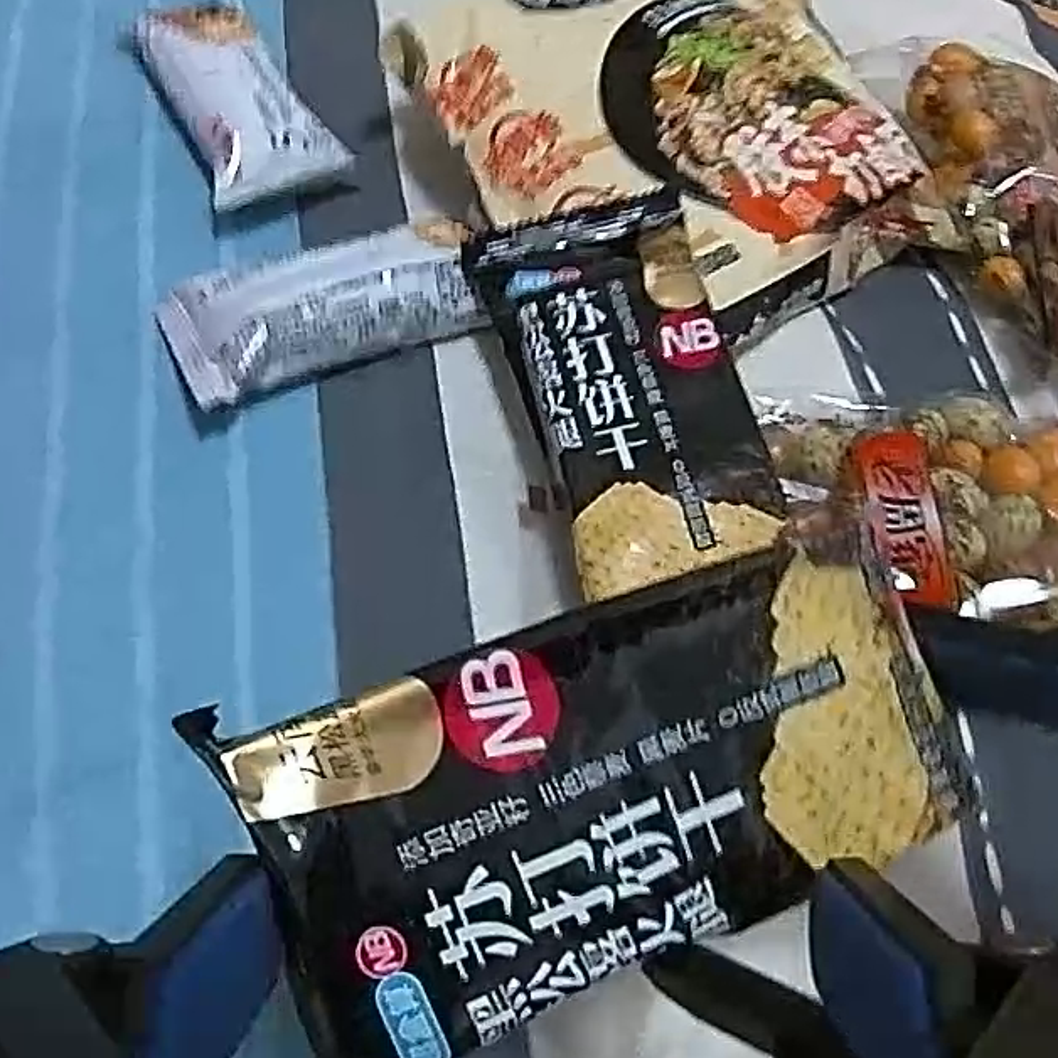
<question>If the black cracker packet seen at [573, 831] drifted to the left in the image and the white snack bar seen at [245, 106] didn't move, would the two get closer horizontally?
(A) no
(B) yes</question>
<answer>(B) yes</answer>
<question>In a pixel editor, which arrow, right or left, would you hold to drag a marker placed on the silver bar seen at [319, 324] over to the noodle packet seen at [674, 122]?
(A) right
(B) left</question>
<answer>(A) right</answer>
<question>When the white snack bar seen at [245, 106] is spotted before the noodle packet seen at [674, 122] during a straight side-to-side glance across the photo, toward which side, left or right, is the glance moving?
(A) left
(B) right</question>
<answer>(B) right</answer>
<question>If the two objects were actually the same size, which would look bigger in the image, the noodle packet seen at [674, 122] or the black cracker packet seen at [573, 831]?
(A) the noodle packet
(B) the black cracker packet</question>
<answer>(B) the black cracker packet</answer>
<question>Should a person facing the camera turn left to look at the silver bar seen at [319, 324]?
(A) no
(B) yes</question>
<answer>(A) no</answer>
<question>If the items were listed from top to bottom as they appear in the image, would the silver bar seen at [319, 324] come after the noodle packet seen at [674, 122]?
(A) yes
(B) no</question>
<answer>(A) yes</answer>
